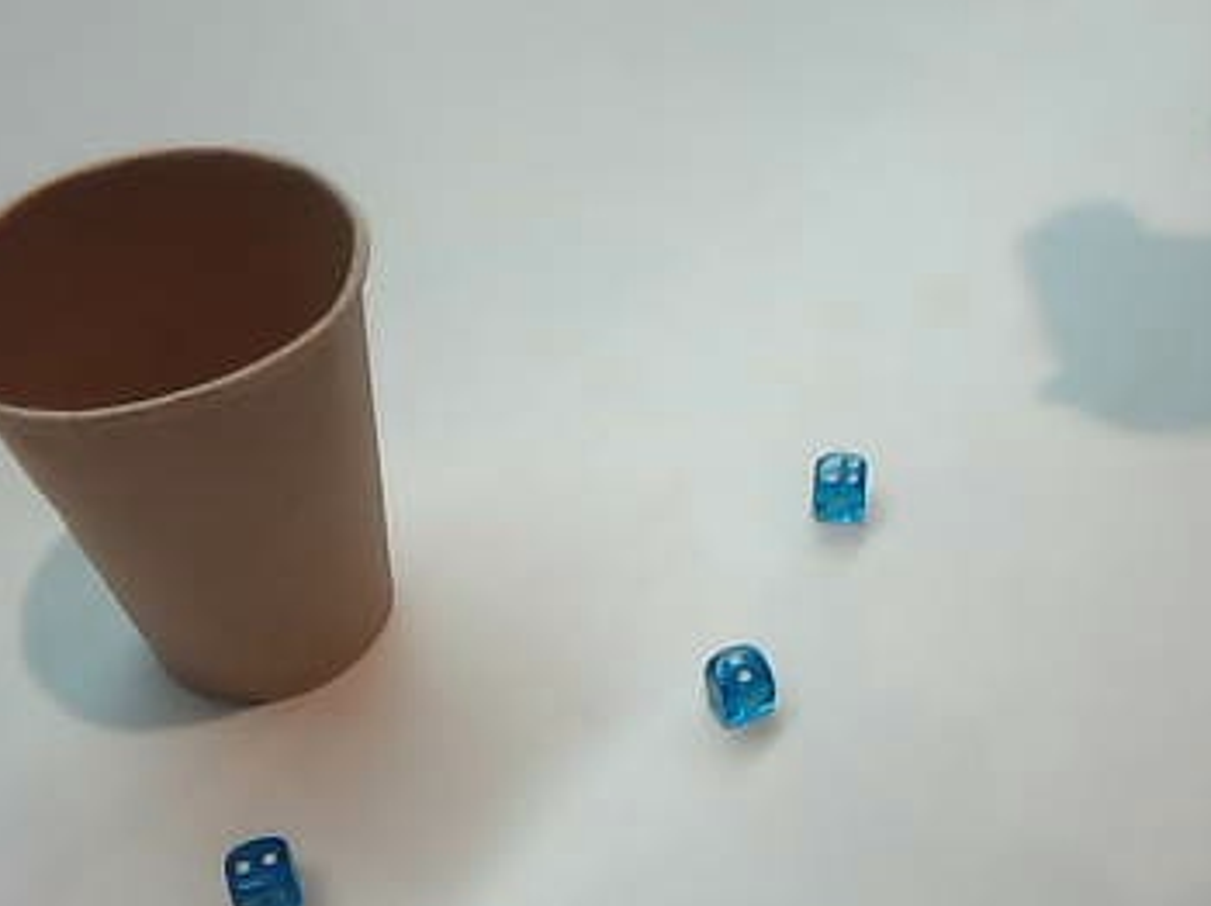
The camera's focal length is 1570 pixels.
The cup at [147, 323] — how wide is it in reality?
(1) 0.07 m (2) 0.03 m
(1) 0.07 m
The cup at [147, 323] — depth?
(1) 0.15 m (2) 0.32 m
(2) 0.32 m
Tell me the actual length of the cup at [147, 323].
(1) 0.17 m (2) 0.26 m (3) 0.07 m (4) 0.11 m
(4) 0.11 m
